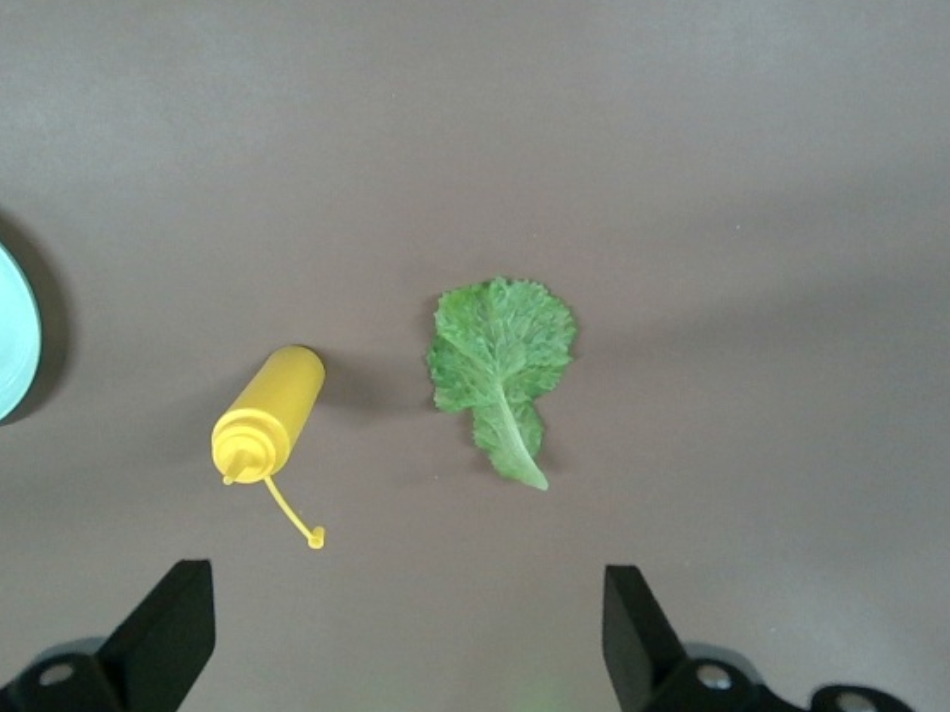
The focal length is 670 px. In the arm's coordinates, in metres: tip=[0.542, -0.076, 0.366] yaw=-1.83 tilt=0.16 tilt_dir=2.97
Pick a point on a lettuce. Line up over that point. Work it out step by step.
Lettuce: at (499, 355)
Going straight down, the gripper lands at: (433, 288)
Gap right in the picture ~ 0.050 m
Gap up in the picture ~ -0.049 m
Picture right, in the arm's axes = (cos(yaw), sin(yaw)) = (cos(-1.83), sin(-1.83)) = (-0.256, -0.967)
Picture up, in the arm's axes = (-sin(yaw), cos(yaw)) = (0.967, -0.256)
Move = gap right * picture right + gap up * picture up = 0.050 * (-0.256, -0.967) + (-0.049) * (0.967, -0.256) = (-0.060, -0.036) m
Target = tip + move = (0.542, -0.076) + (-0.060, -0.036) = (0.482, -0.112) m
Length of the move = sqrt((-0.060)**2 + (-0.036)**2) = 0.070 m
Lined up before moving (within 0.02 m)? 0.070 >= 0.02, so no
